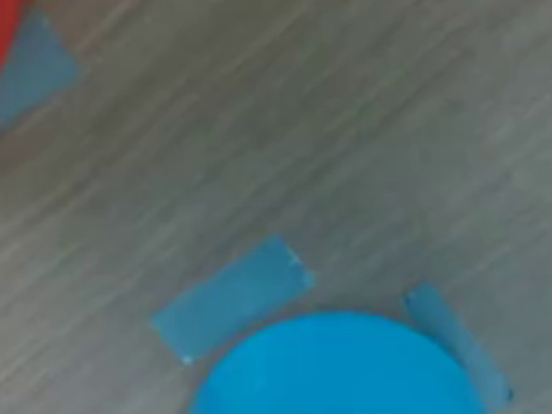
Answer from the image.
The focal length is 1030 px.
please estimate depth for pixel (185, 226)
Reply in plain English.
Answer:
Pixel (185, 226) is at a depth of 27.5 centimetres.
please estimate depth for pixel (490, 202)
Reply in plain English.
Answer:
Pixel (490, 202) is at a depth of 27.5 centimetres.
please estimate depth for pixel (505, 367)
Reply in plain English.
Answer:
Pixel (505, 367) is at a depth of 29.1 centimetres.
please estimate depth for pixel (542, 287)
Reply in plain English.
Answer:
Pixel (542, 287) is at a depth of 28.4 centimetres.
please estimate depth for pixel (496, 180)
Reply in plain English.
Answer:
Pixel (496, 180) is at a depth of 27.4 centimetres.
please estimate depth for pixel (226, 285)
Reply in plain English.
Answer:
Pixel (226, 285) is at a depth of 28.0 centimetres.
